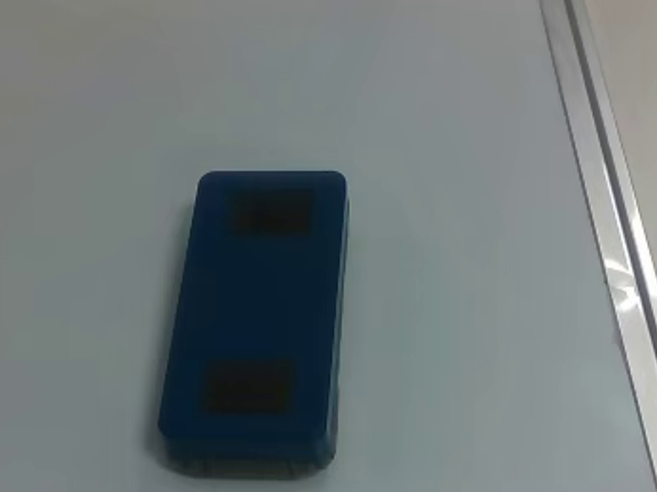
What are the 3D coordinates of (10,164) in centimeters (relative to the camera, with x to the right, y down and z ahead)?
(-13.0, -3.3, 47.3)

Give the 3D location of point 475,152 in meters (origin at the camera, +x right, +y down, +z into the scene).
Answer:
(0.059, -0.037, 0.472)

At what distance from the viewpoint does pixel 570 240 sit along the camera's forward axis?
0.441m

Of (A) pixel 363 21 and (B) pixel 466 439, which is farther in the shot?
(A) pixel 363 21

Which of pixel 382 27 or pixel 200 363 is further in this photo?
pixel 382 27

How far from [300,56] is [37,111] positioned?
0.380 ft

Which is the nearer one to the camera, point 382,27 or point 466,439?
point 466,439

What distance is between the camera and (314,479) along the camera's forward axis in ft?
1.232

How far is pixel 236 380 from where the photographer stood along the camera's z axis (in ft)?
1.219

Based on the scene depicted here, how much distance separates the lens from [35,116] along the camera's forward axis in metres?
0.490

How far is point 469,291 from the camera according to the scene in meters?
0.426

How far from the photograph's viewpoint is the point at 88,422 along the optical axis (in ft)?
1.286

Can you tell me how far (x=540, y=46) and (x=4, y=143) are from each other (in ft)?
0.759

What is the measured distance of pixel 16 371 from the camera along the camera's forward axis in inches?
15.97

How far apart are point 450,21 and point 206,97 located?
11.5 centimetres

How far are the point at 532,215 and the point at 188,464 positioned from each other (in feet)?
0.544

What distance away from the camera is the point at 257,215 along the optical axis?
416 millimetres

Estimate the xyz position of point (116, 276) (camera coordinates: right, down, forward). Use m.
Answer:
(-0.080, 0.011, 0.435)

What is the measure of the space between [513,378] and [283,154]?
0.138 metres

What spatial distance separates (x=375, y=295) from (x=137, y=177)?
11.2 centimetres

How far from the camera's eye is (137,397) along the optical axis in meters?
0.398
